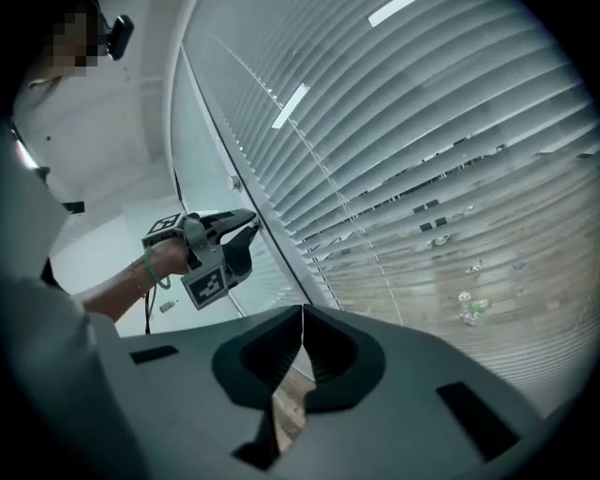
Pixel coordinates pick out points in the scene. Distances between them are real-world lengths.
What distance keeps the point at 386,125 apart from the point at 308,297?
33.0 cm

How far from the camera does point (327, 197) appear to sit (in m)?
0.20

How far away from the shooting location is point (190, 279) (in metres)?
0.13

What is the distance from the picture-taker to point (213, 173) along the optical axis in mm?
458

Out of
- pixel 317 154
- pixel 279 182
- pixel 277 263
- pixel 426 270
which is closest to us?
pixel 426 270

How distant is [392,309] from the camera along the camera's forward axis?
0.629 ft

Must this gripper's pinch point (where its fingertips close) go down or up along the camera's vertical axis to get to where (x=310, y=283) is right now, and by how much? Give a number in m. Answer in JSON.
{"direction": "down", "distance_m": 0.047}

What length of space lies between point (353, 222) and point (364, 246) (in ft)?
0.12

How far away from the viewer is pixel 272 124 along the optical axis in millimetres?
202

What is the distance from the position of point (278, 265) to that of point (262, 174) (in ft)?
0.66

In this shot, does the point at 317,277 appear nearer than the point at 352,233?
No

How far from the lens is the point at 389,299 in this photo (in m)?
0.19

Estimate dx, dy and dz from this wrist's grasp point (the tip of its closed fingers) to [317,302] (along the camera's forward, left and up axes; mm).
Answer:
(200, -45, -94)

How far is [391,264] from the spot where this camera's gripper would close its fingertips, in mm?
144

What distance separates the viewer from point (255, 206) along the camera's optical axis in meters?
0.29

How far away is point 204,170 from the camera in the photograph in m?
0.51

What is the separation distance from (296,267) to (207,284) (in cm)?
18.4

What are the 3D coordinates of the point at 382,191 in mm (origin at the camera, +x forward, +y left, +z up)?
(144, -94, 53)

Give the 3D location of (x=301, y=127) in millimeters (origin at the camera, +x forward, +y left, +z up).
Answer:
(174, -1, 159)

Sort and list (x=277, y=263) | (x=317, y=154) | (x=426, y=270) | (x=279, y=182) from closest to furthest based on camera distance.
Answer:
(x=426, y=270), (x=317, y=154), (x=279, y=182), (x=277, y=263)

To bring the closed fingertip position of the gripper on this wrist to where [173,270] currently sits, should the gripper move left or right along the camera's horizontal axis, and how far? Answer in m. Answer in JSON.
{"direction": "left", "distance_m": 0.176}

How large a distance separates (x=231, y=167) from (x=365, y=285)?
36.5 cm

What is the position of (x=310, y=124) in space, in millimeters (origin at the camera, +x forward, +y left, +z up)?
(163, -14, 156)

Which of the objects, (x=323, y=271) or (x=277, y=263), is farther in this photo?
(x=277, y=263)

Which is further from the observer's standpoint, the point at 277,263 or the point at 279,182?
the point at 277,263

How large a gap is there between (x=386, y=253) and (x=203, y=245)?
250mm

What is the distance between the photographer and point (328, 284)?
0.882 feet
